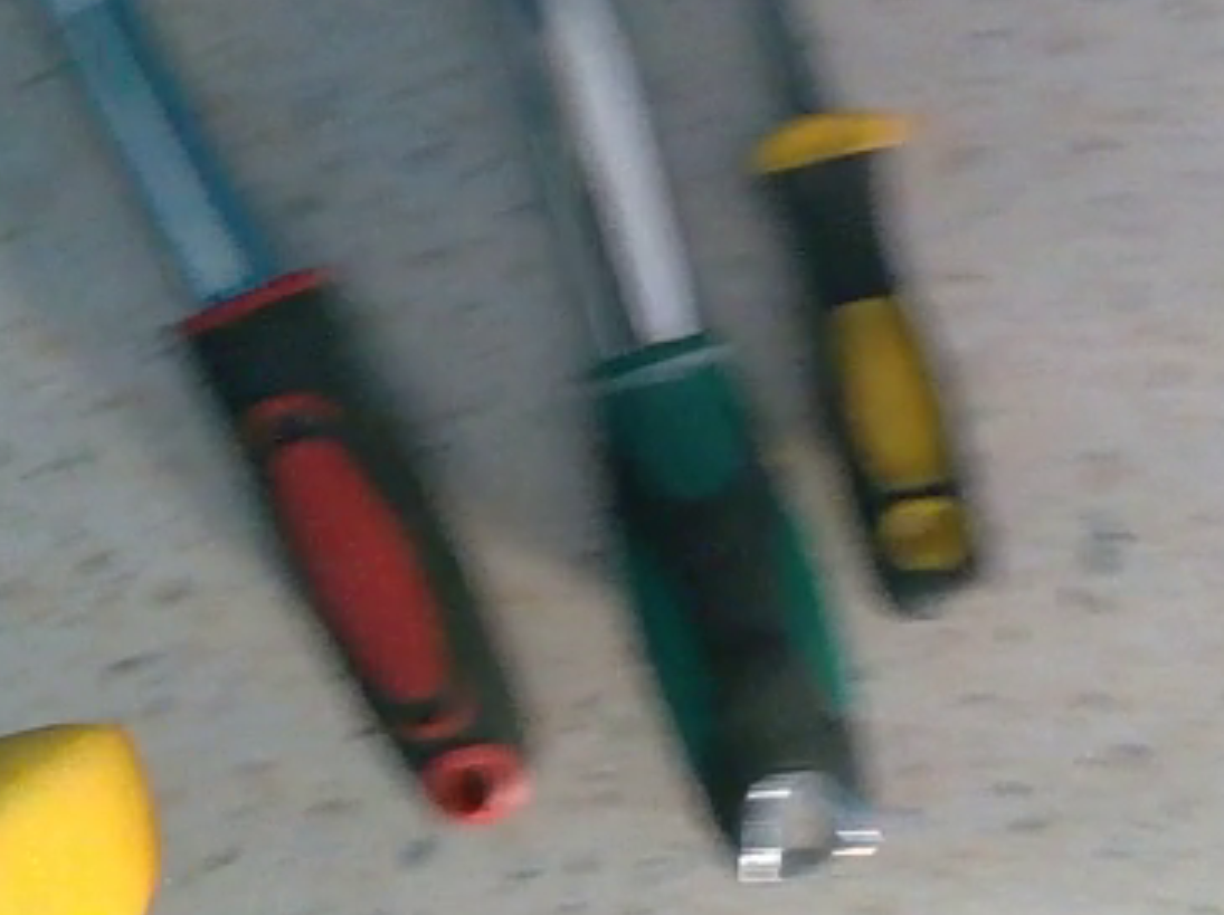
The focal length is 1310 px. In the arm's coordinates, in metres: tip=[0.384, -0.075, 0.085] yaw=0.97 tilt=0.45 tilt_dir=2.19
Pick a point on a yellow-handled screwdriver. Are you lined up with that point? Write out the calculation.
Yellow-handled screwdriver: pixel (863, 346)
Spot straight below the gripper: (717, 606)
Gap right in the picture ≈ 0.017 m
Gap up in the picture ≈ 0.029 m
Picture right, in the arm's axes = (cos(yaw), sin(yaw)) = (cos(0.97), sin(0.97)) = (0.565, 0.825)
Picture up, in the arm's axes = (-sin(yaw), cos(yaw)) = (-0.825, 0.565)
Move = gap right · picture right + gap up · picture up = 0.017 · (0.565, 0.825) + 0.029 · (-0.825, 0.565) = (-0.014, 0.030) m
Goal = tip + move = (0.384, -0.075) + (-0.014, 0.030) = (0.370, -0.045) m
Length of the move = √((-0.014)² + 0.030²) = 0.033 m
Lined up (within 0.02 m)? 0.033 ≥ 0.02, so no
